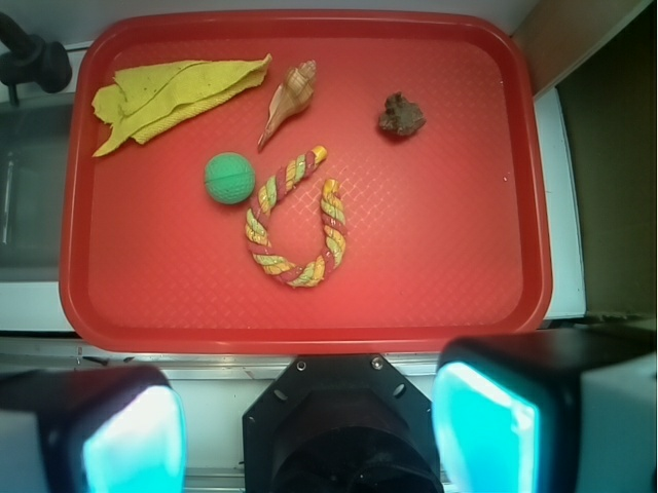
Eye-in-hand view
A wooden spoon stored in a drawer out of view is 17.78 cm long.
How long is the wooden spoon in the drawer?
The wooden spoon is 17.78 cm long.

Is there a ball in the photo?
Yes, there is a ball.

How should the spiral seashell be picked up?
Gently, around its wider part.

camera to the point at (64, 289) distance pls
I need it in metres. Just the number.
0.273

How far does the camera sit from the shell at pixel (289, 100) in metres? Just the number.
0.277

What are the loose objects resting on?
They are resting on a red plastic tray with a raised rim.

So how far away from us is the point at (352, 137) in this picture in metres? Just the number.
0.301

